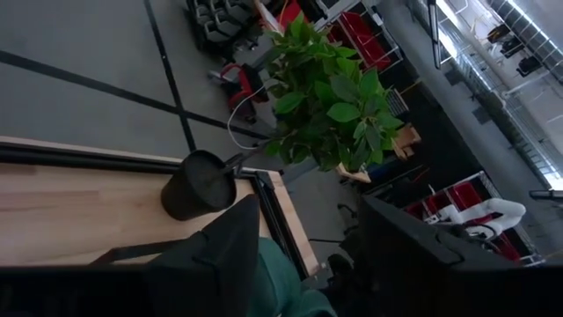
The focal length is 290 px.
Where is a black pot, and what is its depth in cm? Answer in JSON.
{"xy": [198, 193], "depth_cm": 47.6}
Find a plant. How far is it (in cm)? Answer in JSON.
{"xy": [337, 122], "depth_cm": 35.7}
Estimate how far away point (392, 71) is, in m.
4.765
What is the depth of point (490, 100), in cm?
400.7
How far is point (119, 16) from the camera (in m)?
2.248
